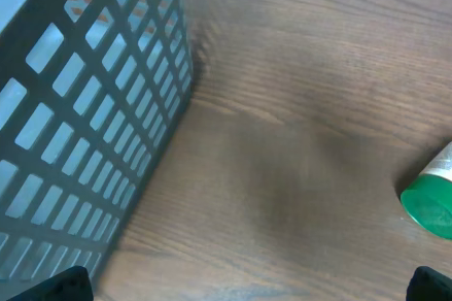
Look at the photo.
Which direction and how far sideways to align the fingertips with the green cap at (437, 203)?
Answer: Right: 173 mm
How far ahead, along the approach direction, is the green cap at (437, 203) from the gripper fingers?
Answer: ~186 mm
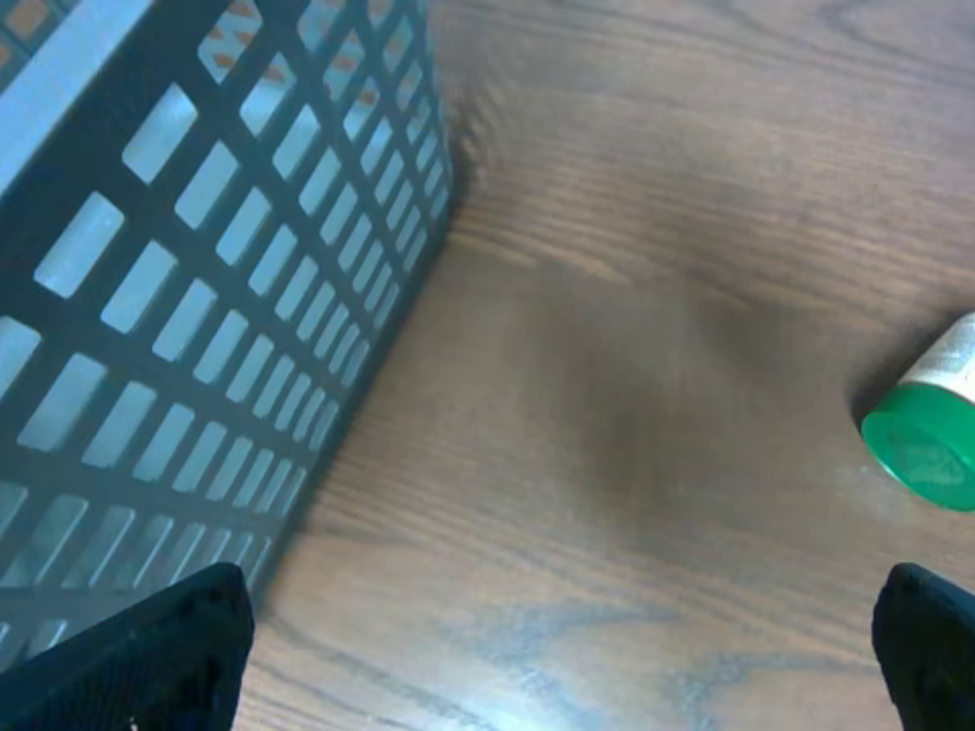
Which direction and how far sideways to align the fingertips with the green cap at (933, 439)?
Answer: Right: 173 mm
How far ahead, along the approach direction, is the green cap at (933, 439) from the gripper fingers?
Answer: ~186 mm
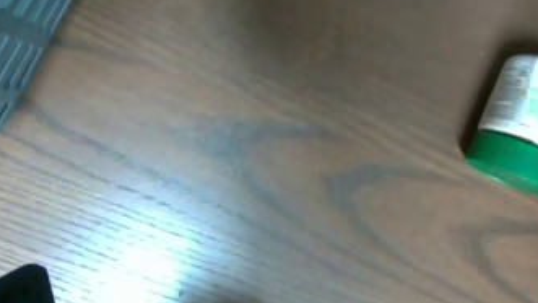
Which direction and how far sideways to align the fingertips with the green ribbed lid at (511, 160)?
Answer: Right: 140 mm
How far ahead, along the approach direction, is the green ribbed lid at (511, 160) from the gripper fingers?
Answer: ~226 mm
